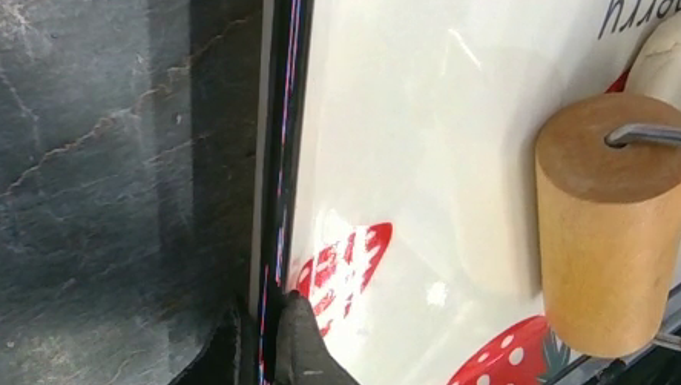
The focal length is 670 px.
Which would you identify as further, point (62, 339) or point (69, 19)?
point (62, 339)

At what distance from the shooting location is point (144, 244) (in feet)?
0.399

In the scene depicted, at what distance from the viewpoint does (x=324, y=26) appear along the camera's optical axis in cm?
12.3

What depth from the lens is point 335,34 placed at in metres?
0.126

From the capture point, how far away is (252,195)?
0.135 meters

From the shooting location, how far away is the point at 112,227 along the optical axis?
0.376 ft

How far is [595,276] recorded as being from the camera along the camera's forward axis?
0.205 metres

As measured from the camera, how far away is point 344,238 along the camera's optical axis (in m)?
0.159

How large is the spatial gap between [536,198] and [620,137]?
0.038m

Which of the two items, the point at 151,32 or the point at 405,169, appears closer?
the point at 151,32

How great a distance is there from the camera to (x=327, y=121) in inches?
5.33

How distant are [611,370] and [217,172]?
0.359 metres

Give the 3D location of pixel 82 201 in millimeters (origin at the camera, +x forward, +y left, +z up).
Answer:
(108, 43, -1)

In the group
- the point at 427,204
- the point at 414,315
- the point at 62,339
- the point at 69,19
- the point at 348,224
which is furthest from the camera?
the point at 414,315

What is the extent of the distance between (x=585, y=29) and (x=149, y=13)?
0.129 metres

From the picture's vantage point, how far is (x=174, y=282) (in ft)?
0.431

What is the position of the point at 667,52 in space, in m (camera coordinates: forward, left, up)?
(0.211, -0.097, 0.041)

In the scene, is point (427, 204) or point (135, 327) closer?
point (135, 327)

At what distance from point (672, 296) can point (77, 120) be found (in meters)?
0.397

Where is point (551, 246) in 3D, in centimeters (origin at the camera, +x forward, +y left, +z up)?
(20.9, -6.4, -1.7)

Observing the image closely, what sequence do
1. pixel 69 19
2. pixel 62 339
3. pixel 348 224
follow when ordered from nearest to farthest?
pixel 69 19 < pixel 62 339 < pixel 348 224

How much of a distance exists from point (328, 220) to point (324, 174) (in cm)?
1.3

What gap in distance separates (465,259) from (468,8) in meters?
0.085
